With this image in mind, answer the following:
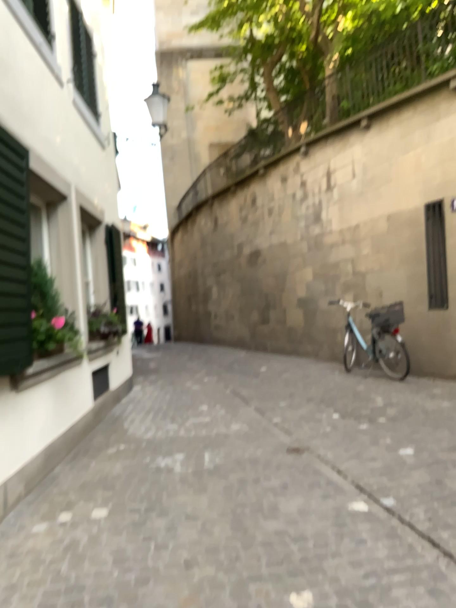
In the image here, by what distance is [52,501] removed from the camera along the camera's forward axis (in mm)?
3186

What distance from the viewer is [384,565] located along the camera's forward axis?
7.85 feet

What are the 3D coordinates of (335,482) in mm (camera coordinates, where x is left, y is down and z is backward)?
(-719, 1232, -3428)

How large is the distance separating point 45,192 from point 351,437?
3.38 metres

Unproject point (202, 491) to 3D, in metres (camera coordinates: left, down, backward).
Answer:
(0.16, 1.23, -3.26)

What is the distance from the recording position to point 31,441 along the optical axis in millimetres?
3475

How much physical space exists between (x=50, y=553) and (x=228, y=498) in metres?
1.05

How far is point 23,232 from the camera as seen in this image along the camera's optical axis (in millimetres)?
3154

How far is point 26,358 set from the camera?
3189 mm

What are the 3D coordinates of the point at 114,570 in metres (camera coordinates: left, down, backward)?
(0.52, 1.26, -2.38)

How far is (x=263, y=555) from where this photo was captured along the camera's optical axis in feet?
8.14

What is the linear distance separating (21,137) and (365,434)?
328 cm

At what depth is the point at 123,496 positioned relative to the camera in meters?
3.19

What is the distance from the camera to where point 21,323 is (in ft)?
10.3

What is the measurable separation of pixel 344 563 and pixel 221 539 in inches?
24.8

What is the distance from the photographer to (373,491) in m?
3.21
